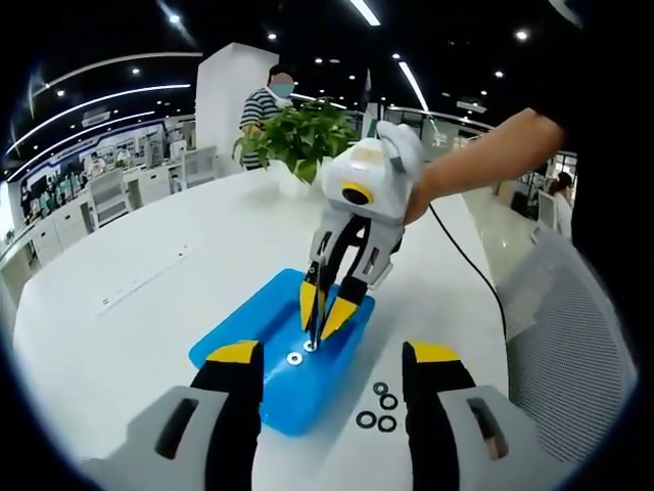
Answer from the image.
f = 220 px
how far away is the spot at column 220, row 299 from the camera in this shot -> Roughly 284 mm.
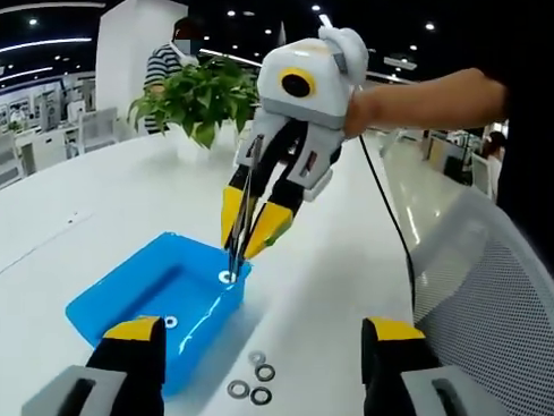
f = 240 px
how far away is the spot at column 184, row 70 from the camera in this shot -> Roughly 633 mm.
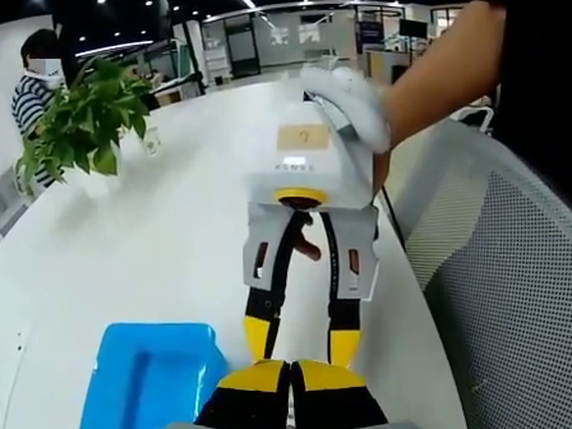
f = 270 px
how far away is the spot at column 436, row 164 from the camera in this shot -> Roughly 301 mm.
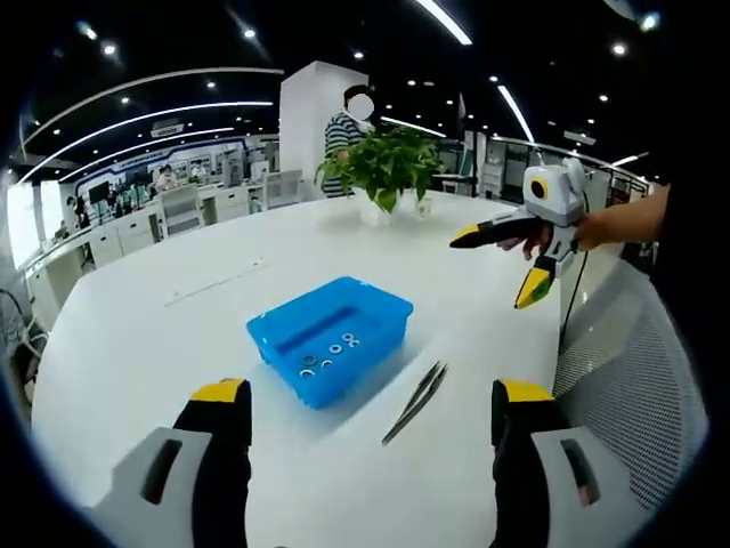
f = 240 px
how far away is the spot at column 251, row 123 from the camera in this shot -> Roughly 4409 mm.
